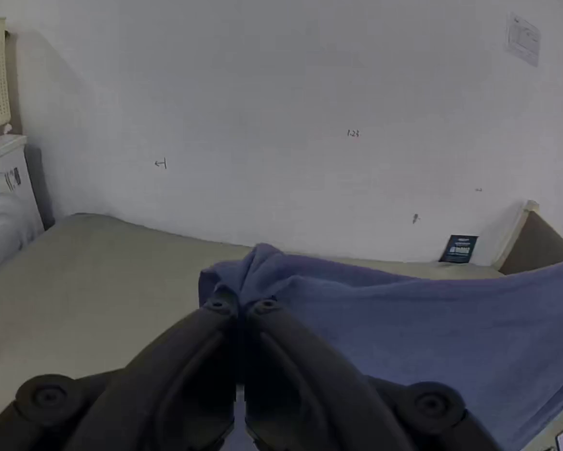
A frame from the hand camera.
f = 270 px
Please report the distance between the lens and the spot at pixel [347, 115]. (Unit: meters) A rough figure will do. Depth: 0.79 meters.
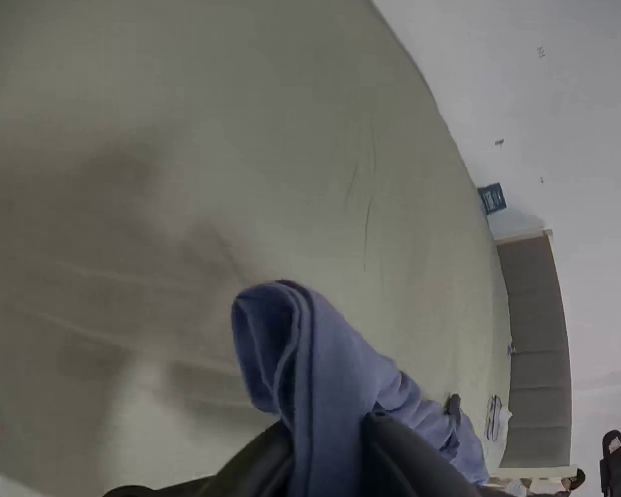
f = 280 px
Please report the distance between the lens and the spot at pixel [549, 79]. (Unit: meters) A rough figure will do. Depth: 0.67 meters.
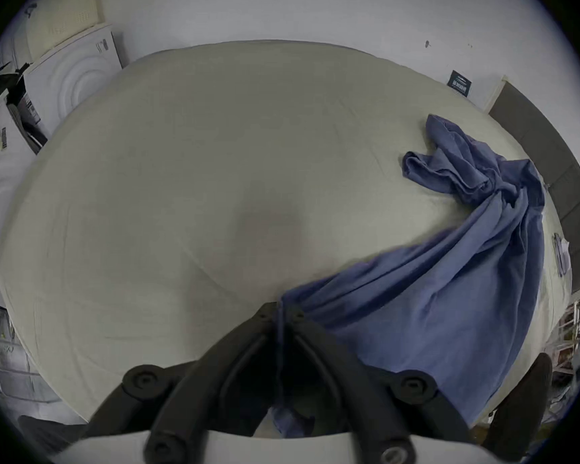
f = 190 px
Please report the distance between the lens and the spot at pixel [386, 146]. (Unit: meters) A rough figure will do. Depth: 0.18 meters.
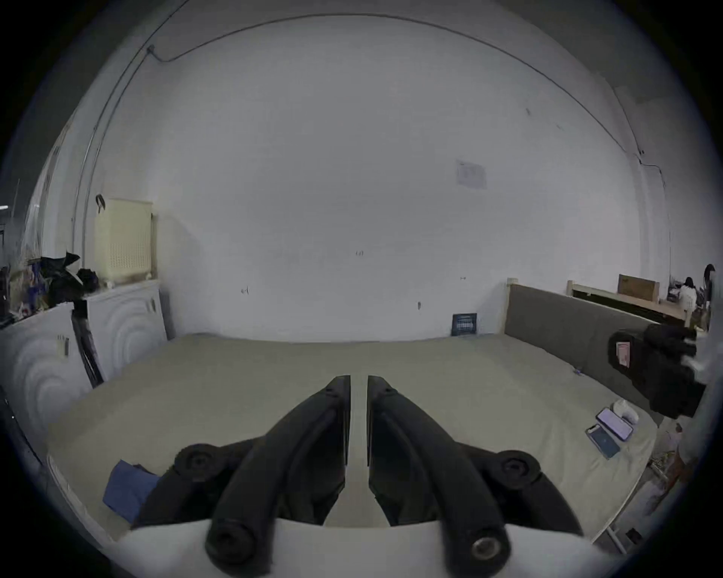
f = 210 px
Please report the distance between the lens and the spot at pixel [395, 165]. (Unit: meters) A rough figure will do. Depth: 1.03 meters.
